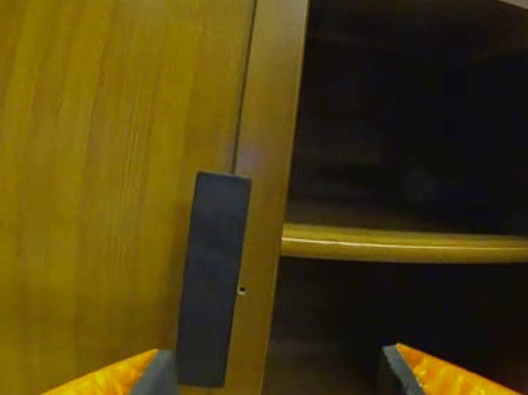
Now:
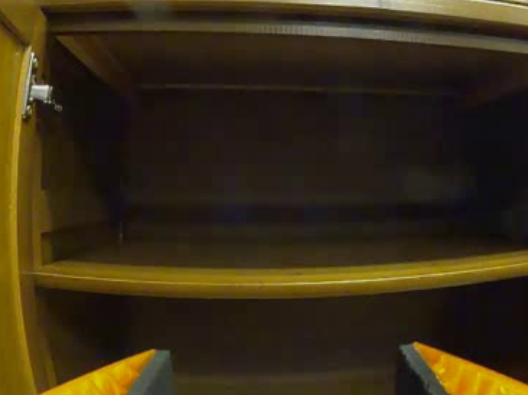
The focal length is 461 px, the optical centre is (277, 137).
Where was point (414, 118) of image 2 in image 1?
[382, 80]
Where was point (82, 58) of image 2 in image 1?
out of view
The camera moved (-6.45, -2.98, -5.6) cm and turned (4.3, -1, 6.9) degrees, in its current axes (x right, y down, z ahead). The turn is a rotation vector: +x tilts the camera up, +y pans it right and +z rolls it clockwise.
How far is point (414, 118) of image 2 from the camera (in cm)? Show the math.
In image 1: (382, 80)
Lens distortion: too large to triangulate
Depth ≈ 72.2 cm
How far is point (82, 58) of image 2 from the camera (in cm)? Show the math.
In image 1: out of view, so can't triangulate
Depth ≈ 44.4 cm
